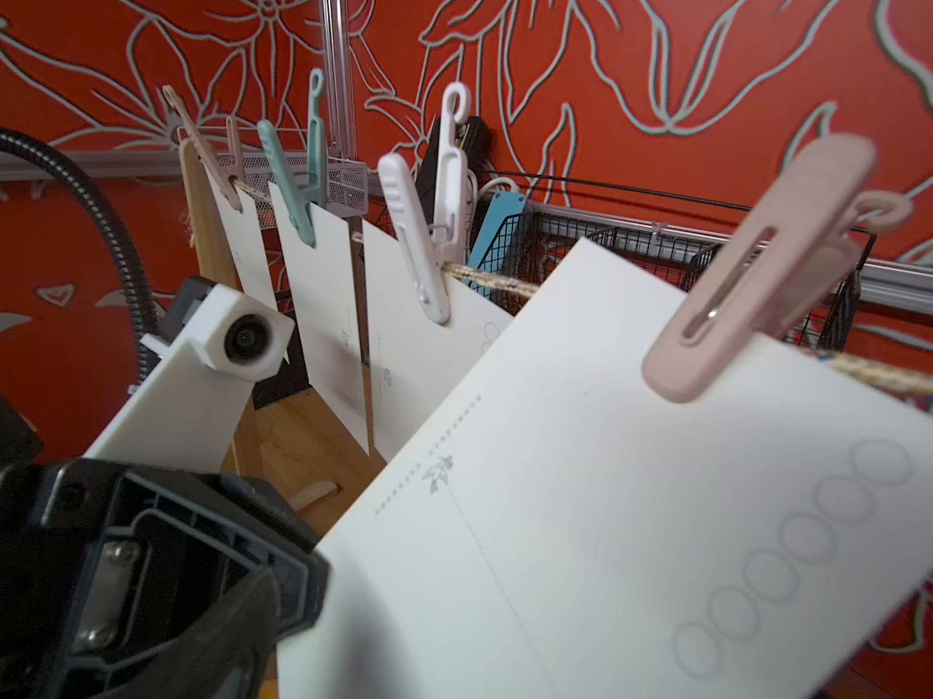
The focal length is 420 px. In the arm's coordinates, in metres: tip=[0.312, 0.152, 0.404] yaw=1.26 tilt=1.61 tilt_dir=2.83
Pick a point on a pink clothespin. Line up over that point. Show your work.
Pink clothespin: pixel (218, 171)
Going straight down, the gripper lands at: (469, 629)
Gap right in the picture: about -0.187 m
Gap up in the picture: about 0.253 m
Picture right, in the arm's axes = (cos(yaw), sin(yaw)) = (cos(1.26), sin(1.26)) = (0.306, 0.952)
Picture up, in the arm's axes = (-sin(yaw), cos(yaw)) = (-0.952, 0.306)
Move = gap right * picture right + gap up * picture up = -0.187 * (0.306, 0.952) + 0.253 * (-0.952, 0.306) = (-0.298, -0.101) m
New position = tip + move = (0.312, 0.152) + (-0.298, -0.101) = (0.014, 0.051) m
Distance to move = sqrt((-0.298)^2 + (-0.101)^2) = 0.315 m
Lined up to begin with (within 0.02 m)? 0.315 >= 0.02, so no
